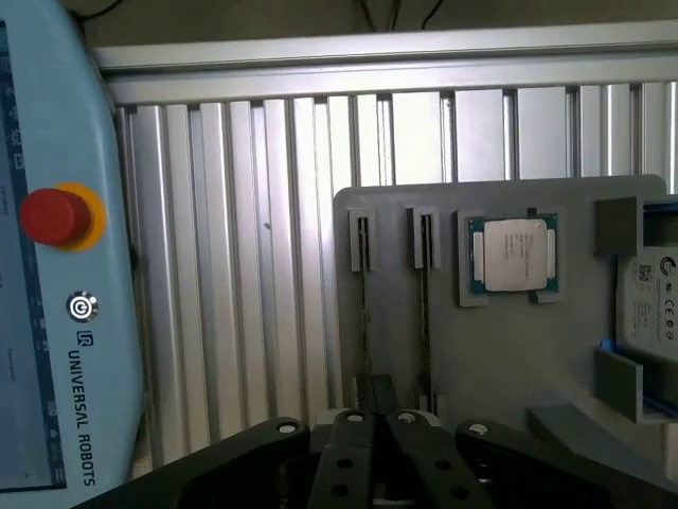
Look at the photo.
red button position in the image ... (58, 214)
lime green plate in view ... No.
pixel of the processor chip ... (514, 255)
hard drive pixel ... (647, 302)
